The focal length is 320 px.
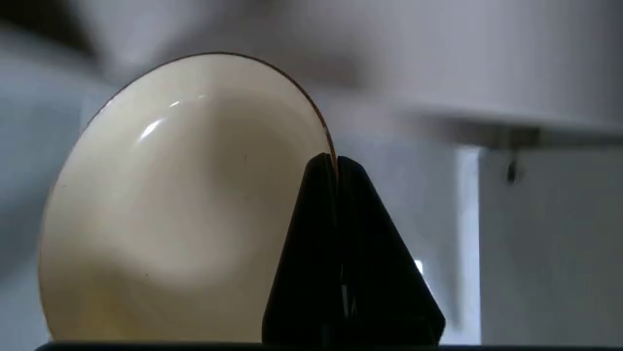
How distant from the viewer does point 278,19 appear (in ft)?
0.81

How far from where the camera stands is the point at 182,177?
0.609ft

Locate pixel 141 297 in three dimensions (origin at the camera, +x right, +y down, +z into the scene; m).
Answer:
(-0.092, 0.068, 0.174)

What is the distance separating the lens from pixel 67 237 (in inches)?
6.74

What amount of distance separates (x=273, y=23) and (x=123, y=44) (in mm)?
127

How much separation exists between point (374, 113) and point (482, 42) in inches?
3.44

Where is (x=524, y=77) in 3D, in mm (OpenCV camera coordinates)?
(146, -66, 218)

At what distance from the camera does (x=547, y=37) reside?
21.3 centimetres

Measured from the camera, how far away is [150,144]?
18.7 centimetres

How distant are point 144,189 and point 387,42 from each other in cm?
19.1

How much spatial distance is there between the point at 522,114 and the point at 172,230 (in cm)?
24.0

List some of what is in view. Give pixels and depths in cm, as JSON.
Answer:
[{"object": "smaller bowl", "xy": [185, 195], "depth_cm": 18.5}]

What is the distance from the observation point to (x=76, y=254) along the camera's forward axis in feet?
0.56

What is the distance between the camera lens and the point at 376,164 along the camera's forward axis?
0.24m

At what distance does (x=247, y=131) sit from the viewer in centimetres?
17.8
